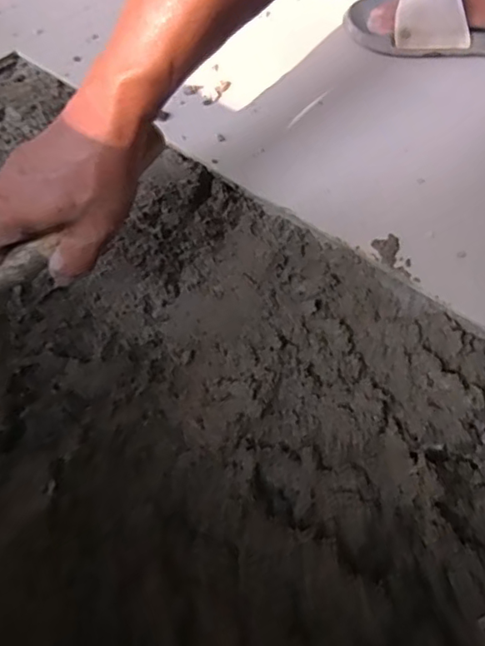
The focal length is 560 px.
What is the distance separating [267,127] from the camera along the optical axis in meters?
0.53

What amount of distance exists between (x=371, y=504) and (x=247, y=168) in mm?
294

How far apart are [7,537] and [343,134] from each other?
15.55 inches

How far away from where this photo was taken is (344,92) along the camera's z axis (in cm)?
53.7

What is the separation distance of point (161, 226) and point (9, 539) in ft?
0.79

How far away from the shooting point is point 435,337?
0.42 m

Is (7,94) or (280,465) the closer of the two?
(280,465)

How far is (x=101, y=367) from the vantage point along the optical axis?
0.45m

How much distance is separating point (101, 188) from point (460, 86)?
0.40 m

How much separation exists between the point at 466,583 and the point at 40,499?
10.31 inches

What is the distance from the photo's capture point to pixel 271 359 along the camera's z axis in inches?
16.82

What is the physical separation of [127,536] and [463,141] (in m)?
0.41

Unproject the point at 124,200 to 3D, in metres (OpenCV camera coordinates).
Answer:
(-0.067, -0.077, 0.340)

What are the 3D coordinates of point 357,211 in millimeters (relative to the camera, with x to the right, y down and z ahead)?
(102, -100, 470)

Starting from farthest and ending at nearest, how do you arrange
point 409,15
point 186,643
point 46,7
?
1. point 46,7
2. point 409,15
3. point 186,643

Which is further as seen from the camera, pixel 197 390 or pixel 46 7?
pixel 46 7

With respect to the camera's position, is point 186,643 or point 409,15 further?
point 409,15

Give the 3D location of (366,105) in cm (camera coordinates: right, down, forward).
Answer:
(12.6, -22.4, 52.7)

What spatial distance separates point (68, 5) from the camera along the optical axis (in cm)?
66.3

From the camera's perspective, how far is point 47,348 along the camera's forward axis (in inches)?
18.29

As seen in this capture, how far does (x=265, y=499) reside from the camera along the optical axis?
39.5 cm

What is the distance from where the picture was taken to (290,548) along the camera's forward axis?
0.38 metres

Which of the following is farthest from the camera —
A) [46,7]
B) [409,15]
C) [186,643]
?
[46,7]
